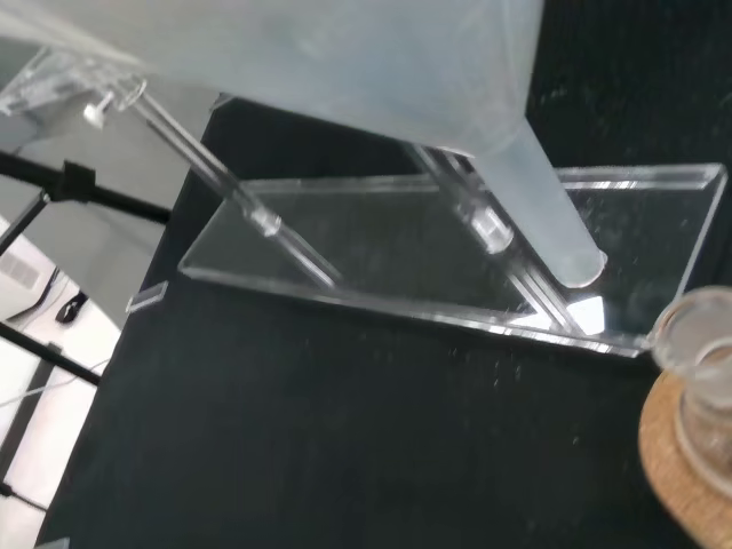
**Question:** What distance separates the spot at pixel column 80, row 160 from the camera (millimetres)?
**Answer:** 1467 mm

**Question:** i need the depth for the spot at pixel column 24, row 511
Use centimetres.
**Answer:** 188.0 cm

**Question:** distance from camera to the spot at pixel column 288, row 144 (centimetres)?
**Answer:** 60.0 cm

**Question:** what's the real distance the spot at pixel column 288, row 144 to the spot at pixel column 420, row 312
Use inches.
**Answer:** 11.0 in

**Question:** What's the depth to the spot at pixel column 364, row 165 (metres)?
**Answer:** 0.503 m

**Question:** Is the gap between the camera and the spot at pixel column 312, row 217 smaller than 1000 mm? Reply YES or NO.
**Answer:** YES

